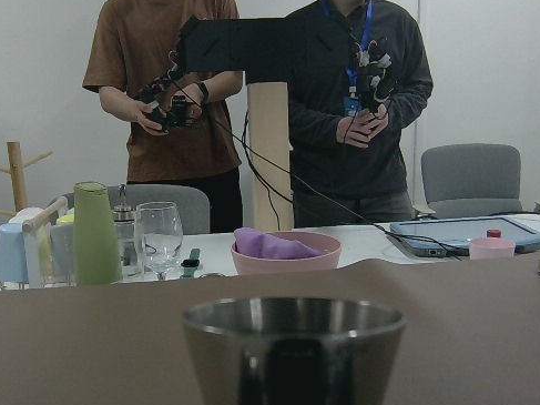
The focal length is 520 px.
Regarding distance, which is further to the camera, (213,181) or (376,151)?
(213,181)

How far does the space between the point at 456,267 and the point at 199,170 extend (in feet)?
3.62

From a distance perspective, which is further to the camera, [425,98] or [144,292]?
[425,98]

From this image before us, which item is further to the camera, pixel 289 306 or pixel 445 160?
pixel 445 160

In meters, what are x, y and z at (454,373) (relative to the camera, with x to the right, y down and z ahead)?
(0.159, 0.148, 0.451)

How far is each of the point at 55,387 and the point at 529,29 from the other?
294.8cm

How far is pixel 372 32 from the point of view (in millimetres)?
1585

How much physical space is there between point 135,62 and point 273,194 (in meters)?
0.70

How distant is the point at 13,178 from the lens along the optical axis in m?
1.03

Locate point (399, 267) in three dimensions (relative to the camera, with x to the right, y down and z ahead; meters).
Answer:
(0.183, 0.093, 0.738)

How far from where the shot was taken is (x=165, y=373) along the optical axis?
1.503 ft

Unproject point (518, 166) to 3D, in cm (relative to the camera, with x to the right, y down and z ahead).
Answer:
(110.8, -15.7, 237.4)

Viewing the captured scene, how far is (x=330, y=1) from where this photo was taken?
1.55 meters

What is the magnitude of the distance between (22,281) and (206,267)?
39.4 cm

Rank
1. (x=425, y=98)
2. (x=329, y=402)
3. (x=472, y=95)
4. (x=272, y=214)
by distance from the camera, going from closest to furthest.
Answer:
(x=329, y=402) → (x=272, y=214) → (x=425, y=98) → (x=472, y=95)

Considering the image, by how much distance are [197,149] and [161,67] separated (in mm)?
288

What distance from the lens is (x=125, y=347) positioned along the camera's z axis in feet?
1.67

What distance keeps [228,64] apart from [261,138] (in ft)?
0.63

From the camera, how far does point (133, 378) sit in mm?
450

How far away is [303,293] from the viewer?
0.65m

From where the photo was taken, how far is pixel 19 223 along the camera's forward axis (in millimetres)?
838

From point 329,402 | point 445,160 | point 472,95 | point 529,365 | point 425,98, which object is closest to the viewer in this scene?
point 329,402

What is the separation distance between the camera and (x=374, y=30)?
1.59 metres
